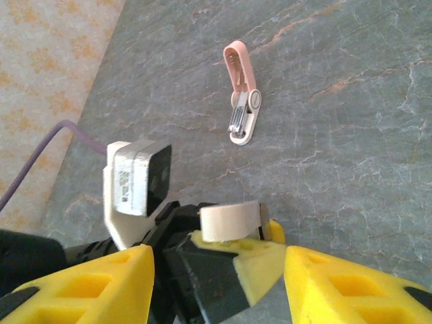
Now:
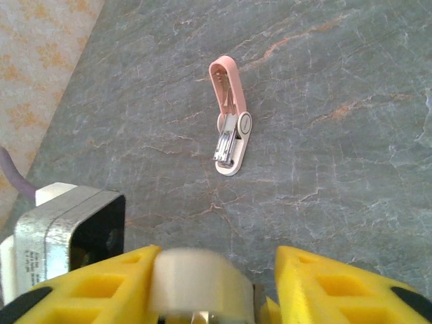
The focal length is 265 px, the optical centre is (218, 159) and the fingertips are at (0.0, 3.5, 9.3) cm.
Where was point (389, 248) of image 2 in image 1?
[372, 197]
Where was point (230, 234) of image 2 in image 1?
[242, 193]
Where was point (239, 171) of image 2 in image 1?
[250, 140]
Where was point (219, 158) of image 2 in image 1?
[232, 130]
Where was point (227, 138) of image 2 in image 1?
[239, 112]
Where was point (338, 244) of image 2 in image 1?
[331, 196]
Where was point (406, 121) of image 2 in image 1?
[391, 91]
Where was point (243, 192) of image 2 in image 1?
[253, 158]
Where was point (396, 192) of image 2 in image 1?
[380, 151]
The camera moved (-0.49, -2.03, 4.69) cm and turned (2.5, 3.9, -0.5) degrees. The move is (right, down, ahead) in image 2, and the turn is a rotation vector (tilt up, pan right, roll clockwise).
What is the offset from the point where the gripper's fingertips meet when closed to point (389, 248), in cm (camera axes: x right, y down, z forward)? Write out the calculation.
In image 1: (372, 197)
Lens distortion: small
Without the rotation = (372, 197) rotated by (-2.5, -3.9, 0.5) degrees = (349, 209)
Parallax in x = 349 - 389 = -40 px
Pixels from centre = 349 - 218 = 131 px
Depth = (focal length · move right - pixels from centre · move ahead) / parallax = (265 · (-0.49) - 131 · 4.69) / (-40) = (-129.85 - 614.39) / (-40) = -744.24 / (-40) = 18.6 cm
Right of the camera ≈ 12.2 cm
Down from the camera ≈ 6.3 cm
From the fingertips = (right, down, depth) - fingertips = (12.2, 6.3, 18.6) - (0.0, 3.5, 9.3) = (12.2, 2.8, 9.3) cm
Would closing now pinch that exact spot? no
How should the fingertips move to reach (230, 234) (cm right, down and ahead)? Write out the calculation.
In image 1: (242, 193)
Lens distortion: small
Without the rotation = (242, 193) rotated by (-2.5, -3.9, 0.5) degrees = (224, 205)
Parallax in y = 205 - 234 = -29 px
Pixels from centre = 205 - 159 = 46 px
Depth = (focal length · move down - pixels from centre · move ahead) / parallax = (265 · (-2.03) - 46 · 4.69) / (-29) = (-537.95 - 215.74) / (-29) = -753.69 / (-29) = 26.0 cm
Right of the camera = (x - centre x) · depth / focal length = (230 - 218) · 26.0 / 265 = 1.2 cm
Down from the camera = (y - centre y) · depth / focal length = (234 - 159) · 26.0 / 265 = 7.4 cm
From the fingertips = (right, down, depth) - fingertips = (1.2, 7.4, 26.0) - (0.0, 3.5, 9.3) = (1.2, 3.9, 16.7) cm
Would closing now pinch that exact spot? no
